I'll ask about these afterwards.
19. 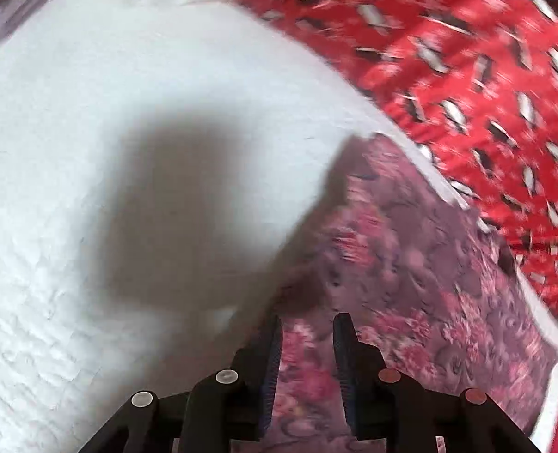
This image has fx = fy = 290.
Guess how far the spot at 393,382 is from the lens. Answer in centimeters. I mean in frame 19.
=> 6.8 centimetres
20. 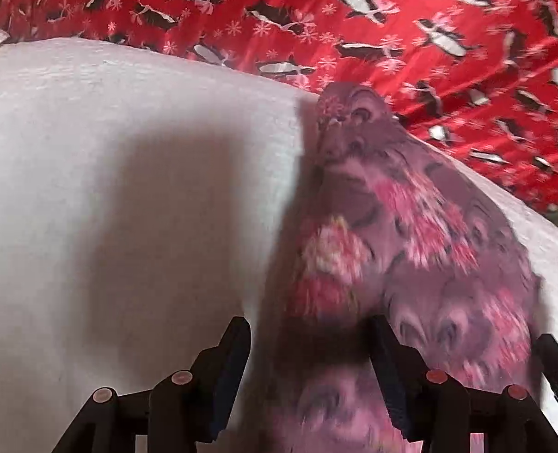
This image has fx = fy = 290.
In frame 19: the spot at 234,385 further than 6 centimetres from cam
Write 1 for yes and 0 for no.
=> 1
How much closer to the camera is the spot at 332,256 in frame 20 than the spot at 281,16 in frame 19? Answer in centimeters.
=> 21.3 centimetres
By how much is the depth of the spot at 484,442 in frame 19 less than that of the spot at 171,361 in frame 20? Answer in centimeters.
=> 8.8 centimetres
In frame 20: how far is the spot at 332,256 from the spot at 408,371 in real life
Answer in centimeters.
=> 6.3 centimetres
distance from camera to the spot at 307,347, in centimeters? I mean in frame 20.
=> 10.9 centimetres
